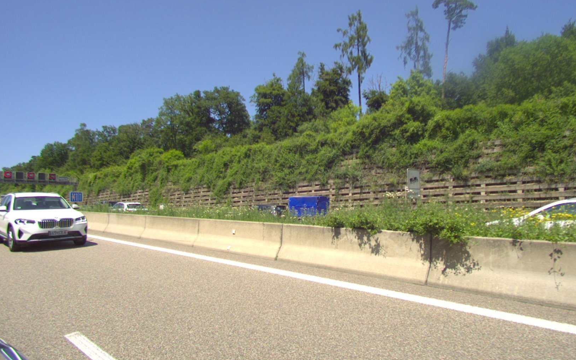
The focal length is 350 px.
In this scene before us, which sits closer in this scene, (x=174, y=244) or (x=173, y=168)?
(x=174, y=244)

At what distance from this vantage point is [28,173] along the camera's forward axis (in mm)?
77334

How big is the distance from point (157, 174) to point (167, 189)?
228 inches

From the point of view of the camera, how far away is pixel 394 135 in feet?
106

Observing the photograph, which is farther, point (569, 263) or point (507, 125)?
point (507, 125)

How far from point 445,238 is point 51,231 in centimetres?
1165

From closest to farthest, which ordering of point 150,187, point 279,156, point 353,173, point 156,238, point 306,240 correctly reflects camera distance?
1. point 306,240
2. point 156,238
3. point 353,173
4. point 279,156
5. point 150,187

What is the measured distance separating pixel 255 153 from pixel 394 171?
20.3 meters

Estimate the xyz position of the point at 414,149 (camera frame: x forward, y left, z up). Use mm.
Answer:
(30329, -11027, 2575)

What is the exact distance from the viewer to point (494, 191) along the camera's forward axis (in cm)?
2534

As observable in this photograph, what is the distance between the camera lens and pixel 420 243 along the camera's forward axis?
5827 mm

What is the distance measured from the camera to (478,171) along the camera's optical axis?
1036 inches

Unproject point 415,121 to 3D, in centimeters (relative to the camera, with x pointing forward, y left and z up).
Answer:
(3181, -1161, 520)

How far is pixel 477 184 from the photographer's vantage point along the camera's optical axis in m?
26.2

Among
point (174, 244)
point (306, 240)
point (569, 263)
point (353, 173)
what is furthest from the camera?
point (353, 173)

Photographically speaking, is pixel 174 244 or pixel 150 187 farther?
pixel 150 187

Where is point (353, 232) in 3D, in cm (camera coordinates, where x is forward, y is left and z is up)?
(676, -127, -99)

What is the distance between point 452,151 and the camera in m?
27.9

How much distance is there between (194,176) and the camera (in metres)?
54.6

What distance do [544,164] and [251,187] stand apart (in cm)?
3105

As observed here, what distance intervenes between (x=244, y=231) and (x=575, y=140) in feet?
81.5

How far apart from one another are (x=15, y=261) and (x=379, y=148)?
95.2 feet

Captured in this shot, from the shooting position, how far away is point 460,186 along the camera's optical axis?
89.7ft
